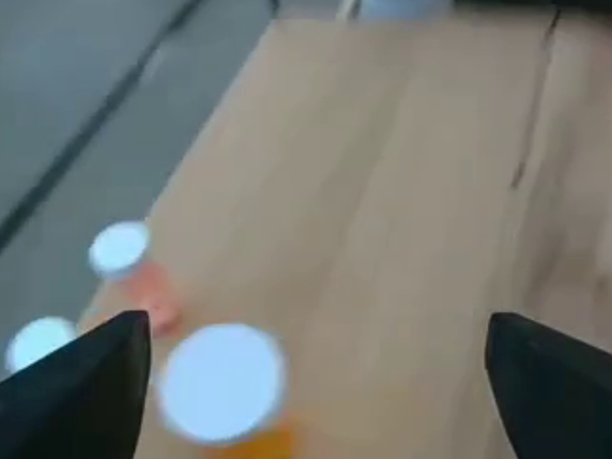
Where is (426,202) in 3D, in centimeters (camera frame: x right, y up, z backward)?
(6.4, 1.4, -33.7)

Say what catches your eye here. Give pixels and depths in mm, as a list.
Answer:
- orange bottle [227,404]: 206 mm

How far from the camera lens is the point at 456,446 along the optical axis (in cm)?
25.4

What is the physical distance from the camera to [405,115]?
38.4cm

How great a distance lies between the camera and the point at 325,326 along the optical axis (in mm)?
295

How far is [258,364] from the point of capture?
21.6 centimetres

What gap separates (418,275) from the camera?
30.7 cm

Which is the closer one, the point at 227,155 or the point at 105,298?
the point at 105,298

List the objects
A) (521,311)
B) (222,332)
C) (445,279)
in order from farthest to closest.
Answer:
(521,311) → (445,279) → (222,332)

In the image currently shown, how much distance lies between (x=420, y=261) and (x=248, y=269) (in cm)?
8.7

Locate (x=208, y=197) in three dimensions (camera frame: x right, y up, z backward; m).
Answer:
(-0.058, 0.019, -0.360)

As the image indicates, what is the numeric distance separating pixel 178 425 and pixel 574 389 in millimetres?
149

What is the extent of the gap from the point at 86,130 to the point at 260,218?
1.79 metres

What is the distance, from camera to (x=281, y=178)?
362mm

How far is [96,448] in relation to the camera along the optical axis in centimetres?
8.0

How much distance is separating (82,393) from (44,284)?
5.406 ft

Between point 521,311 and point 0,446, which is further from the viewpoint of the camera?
point 521,311

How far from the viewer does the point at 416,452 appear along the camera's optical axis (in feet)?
0.83
